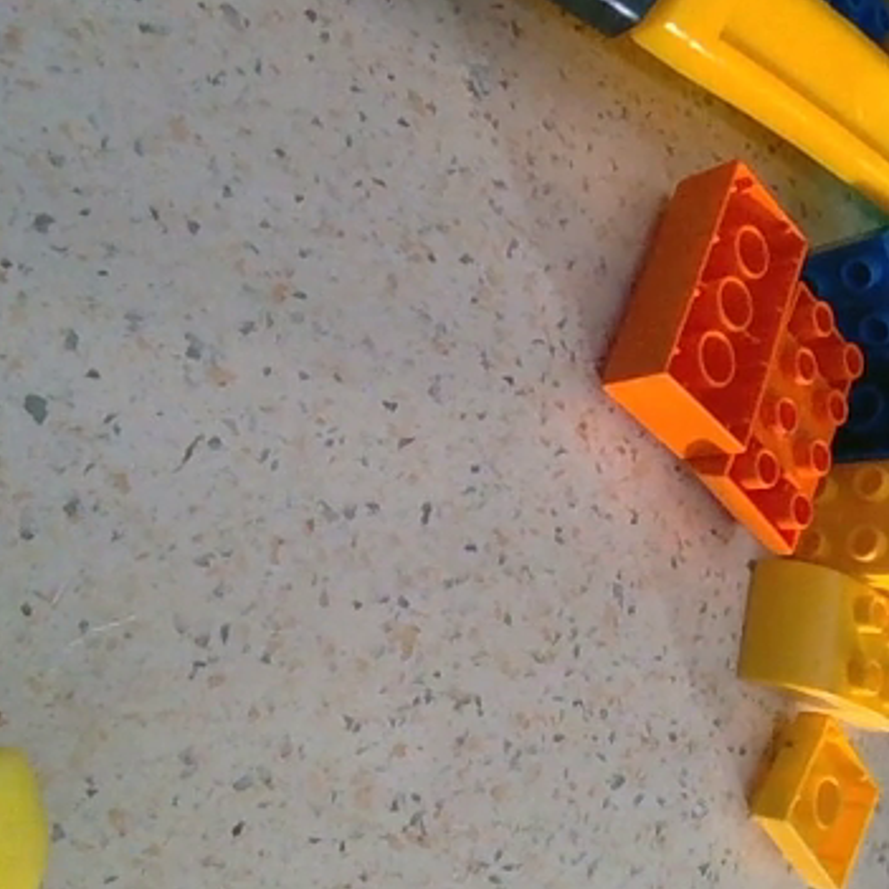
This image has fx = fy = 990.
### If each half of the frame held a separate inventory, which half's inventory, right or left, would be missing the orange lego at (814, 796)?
left

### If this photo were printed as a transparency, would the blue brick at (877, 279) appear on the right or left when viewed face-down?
left

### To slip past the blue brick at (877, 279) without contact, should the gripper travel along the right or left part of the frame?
left

